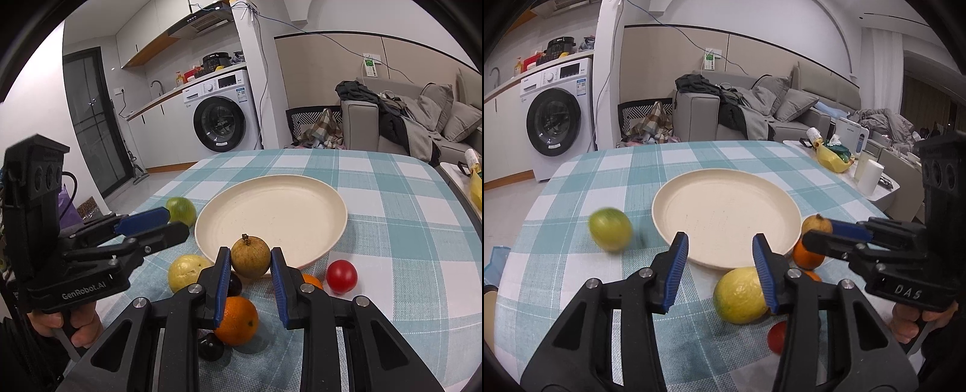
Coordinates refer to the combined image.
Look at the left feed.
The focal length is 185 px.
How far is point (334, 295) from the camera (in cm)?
14.5
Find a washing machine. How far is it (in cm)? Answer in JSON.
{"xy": [222, 117], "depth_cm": 146.2}
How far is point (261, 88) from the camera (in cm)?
110.0
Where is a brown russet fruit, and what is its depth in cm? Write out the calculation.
Pixel: (250, 256)
Opposite edges: (244, 277), (256, 237)
Size in the image = √((256 - 244)² + (277 - 237)²) = 42 px
Real size ≈ 2.7 cm
Depth = focal length · real size / size in the image = 185 · 2.7 / 42 = 11.9 cm
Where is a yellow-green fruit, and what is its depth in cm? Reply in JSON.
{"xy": [186, 270], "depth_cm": 14.8}
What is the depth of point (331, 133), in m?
1.42
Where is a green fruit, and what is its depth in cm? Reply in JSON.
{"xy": [180, 210], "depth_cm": 26.0}
